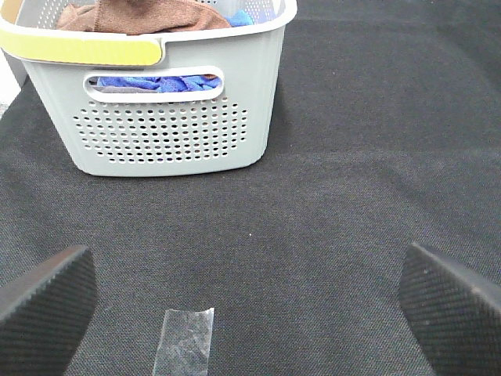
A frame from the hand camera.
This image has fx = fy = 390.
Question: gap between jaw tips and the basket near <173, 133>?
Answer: roughly 30 cm

